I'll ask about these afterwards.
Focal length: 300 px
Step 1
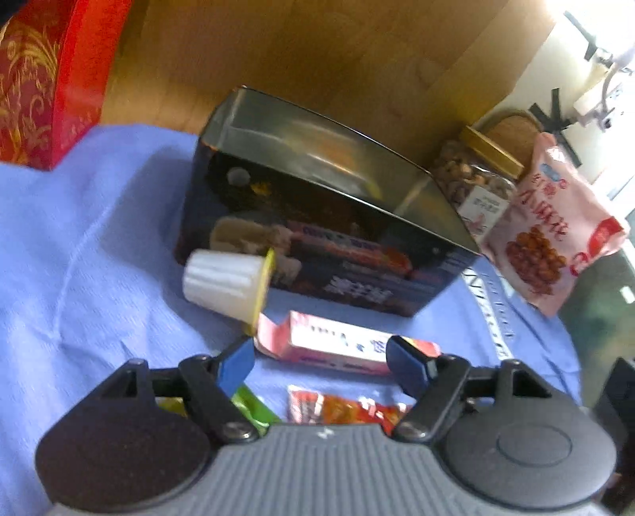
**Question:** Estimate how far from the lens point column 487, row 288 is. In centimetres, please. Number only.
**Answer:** 34.2

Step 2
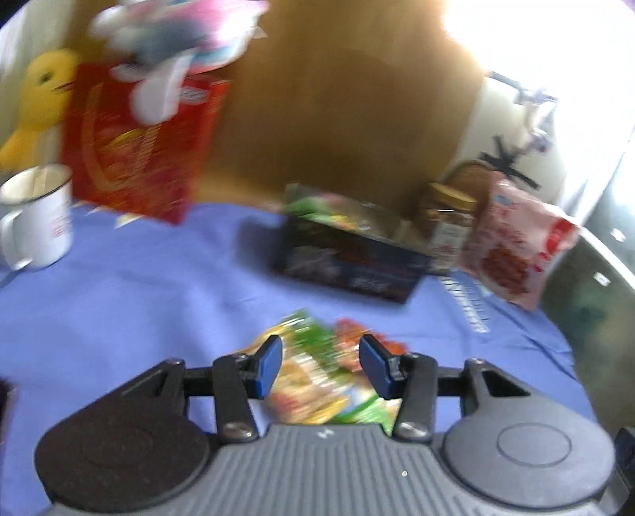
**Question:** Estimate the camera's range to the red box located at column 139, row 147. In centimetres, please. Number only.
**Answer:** 29.4

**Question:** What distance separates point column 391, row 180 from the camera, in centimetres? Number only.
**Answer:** 51.8

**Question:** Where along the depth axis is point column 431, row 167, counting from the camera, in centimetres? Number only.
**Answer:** 50.6

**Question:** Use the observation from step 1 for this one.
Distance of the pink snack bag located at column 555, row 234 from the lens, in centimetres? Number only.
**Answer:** 33.7

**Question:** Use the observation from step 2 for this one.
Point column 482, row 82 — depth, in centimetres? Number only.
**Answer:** 39.7

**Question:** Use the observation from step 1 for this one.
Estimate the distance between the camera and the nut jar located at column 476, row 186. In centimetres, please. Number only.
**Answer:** 28.4

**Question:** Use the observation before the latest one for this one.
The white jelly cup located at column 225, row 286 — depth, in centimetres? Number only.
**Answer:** 13.8

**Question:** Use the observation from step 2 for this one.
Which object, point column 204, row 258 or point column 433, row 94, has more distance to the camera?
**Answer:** point column 433, row 94

